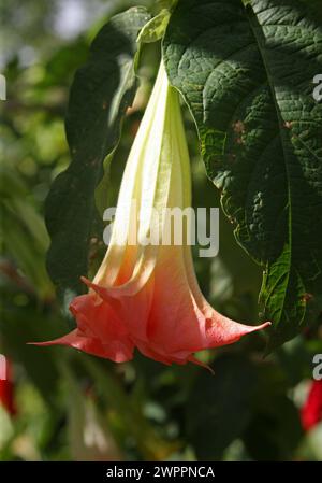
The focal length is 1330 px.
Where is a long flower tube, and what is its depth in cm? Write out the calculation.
Position in the image: (144, 269)
Edge pixels: (146, 355), (161, 62)
Span in the image = sqrt((161 - 146)^2 + (355 - 62)^2) = 293 px
Real span: about 20.3 cm
Distance from the camera = focal length * real span / span in the image = 1330 * 20.3 / 293 = 92.1 cm
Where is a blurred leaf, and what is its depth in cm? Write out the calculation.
Position in the image: (91, 145)
Edge pixels: (61, 294), (126, 12)
Span in the image = sqrt((126 - 61)^2 + (294 - 12)^2) = 289 px
Real span: about 22.4 cm
Distance from the camera = focal length * real span / span in the image = 1330 * 22.4 / 289 = 103.1 cm
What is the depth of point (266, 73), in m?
0.931
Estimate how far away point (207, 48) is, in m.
0.943
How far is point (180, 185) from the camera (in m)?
0.963
